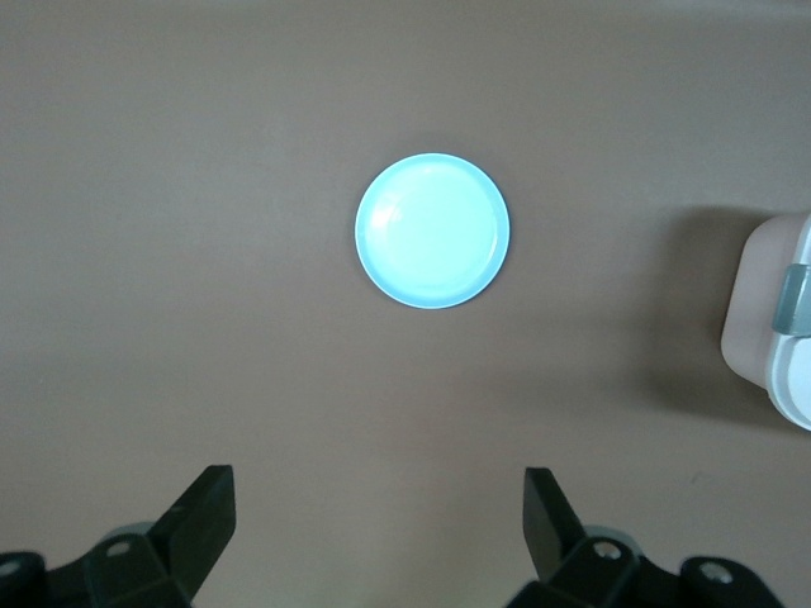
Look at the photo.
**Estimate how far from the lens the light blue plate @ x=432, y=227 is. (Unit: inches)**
Measured from the camera, the light blue plate @ x=432, y=227 is 23.7 in away.

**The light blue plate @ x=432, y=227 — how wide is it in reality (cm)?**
The real width of the light blue plate @ x=432, y=227 is roughly 18.4 cm.

